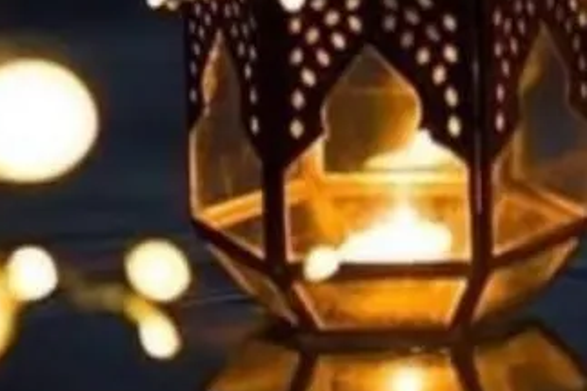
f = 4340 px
lens-to-candle inside lantern at pixel (x=398, y=239) distance ... 1.81 m
est. length of the candle inside lantern at pixel (x=398, y=239) ... 0.05 m
